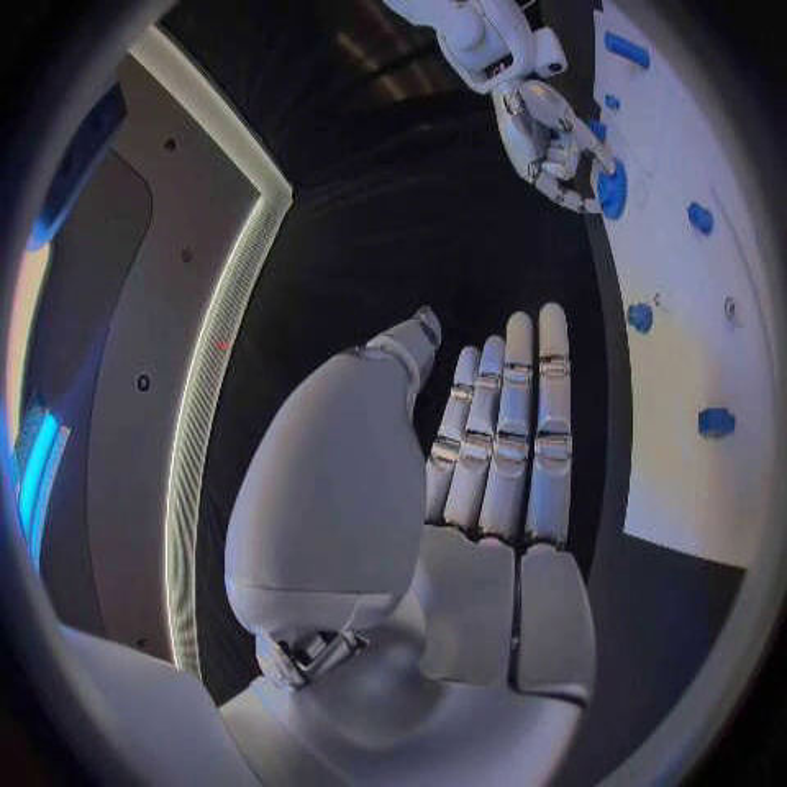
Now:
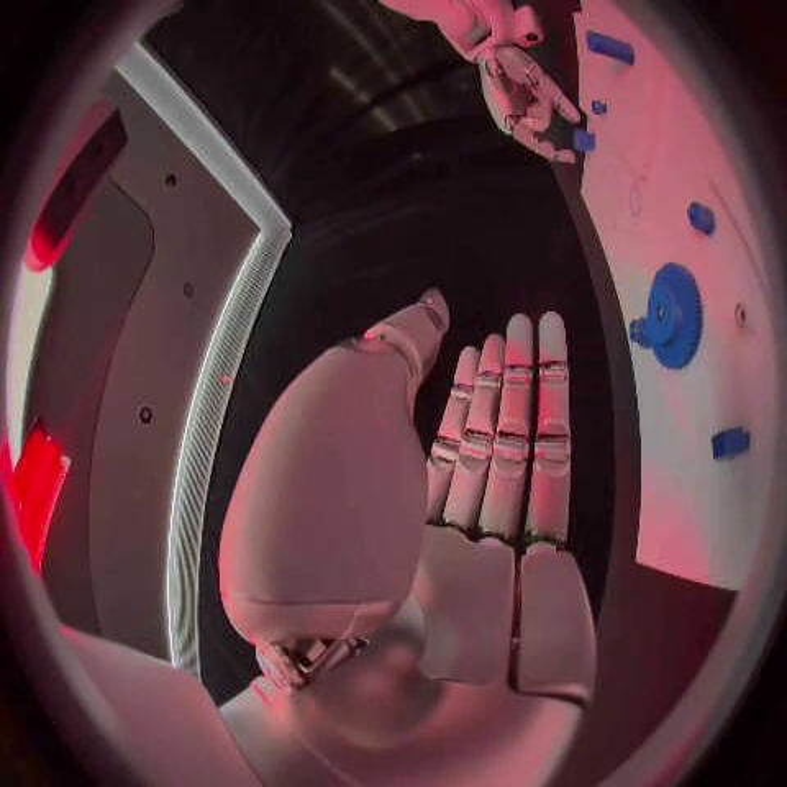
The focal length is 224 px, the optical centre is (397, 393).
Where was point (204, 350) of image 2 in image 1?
[202, 316]
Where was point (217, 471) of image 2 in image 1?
[215, 434]
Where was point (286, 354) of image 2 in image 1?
[285, 320]
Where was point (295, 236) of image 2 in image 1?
[297, 202]
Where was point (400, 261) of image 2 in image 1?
[404, 231]
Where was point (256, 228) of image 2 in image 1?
[257, 193]
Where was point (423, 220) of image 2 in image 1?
[428, 191]
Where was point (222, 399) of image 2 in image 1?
[220, 364]
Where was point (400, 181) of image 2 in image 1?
[406, 151]
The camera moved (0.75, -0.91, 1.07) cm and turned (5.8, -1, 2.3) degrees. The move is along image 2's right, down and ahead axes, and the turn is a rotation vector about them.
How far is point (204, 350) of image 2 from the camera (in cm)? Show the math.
Match in image 1: (202, 316)
Lens distortion: too large to triangulate
Depth by eye: about 102.5 cm
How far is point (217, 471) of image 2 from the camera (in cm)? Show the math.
Match in image 1: (215, 434)
Lens distortion: too large to triangulate
Depth by eye: about 94.0 cm
